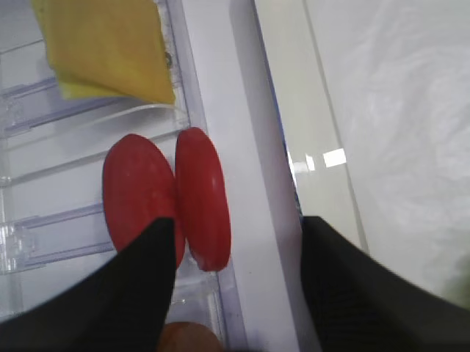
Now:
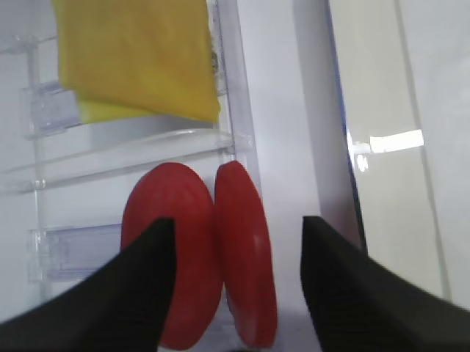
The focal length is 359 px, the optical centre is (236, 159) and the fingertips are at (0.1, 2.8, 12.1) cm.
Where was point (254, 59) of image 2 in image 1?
[201, 56]
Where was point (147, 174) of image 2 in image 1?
[115, 145]
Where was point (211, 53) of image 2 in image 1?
[165, 53]
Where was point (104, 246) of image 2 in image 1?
[71, 230]
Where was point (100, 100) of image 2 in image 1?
[78, 80]
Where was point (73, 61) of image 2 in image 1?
[58, 46]
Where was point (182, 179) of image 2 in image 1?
[146, 149]
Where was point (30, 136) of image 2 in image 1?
out of view
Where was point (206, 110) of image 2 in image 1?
[163, 94]
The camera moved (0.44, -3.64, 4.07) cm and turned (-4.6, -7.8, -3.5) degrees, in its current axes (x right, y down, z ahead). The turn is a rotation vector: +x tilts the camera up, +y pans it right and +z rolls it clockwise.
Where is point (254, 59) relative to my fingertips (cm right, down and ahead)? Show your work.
In image 1: (201, 56)
Lens distortion: small
Without the rotation = (201, 56) rotated by (4.6, 7.8, 3.5) degrees = (257, 24)
Shift in y = 24 - 59 = -35 px
Pixels from centre = 24 - 159 = -135 px
Depth = (focal length · move down - pixels from centre · move ahead) / shift = (359 · (-3.64) - (-135) · 4.07) / (-35) = (-1306.76 - (-549.45)) / (-35) = -757.31 / (-35) = 21.6 cm
Right of the camera = (x - centre x) · depth / focal length = (254 - 236) · 21.6 / 359 = 1.1 cm
Down from the camera = (y - centre y) · depth / focal length = (59 - 159) · 21.6 / 359 = -6.0 cm
Offset = (right, down, depth) - fingertips = (1.1, -6.0, 21.6) - (0.1, 2.8, 12.1) = (1.0, -8.8, 9.5) cm
Between the fingers? no
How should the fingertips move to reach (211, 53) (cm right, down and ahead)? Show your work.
In image 1: (165, 53)
Lens distortion: small
Without the rotation = (165, 53) rotated by (4.6, 7.8, 3.5) degrees = (221, 20)
Shift in y = 20 - 53 = -33 px
Pixels from centre = 20 - 159 = -139 px
Depth = (focal length · move down - pixels from centre · move ahead) / shift = (359 · (-3.64) - (-139) · 4.07) / (-33) = (-1306.76 - (-565.73)) / (-33) = -741.03 / (-33) = 22.5 cm
Right of the camera = (x - centre x) · depth / focal length = (211 - 236) · 22.5 / 359 = -1.6 cm
Down from the camera = (y - centre y) · depth / focal length = (53 - 159) · 22.5 / 359 = -6.6 cm
Offset = (right, down, depth) - fingertips = (-1.6, -6.6, 22.5) - (0.1, 2.8, 12.1) = (-1.7, -9.4, 10.4) cm
Between the fingers? no
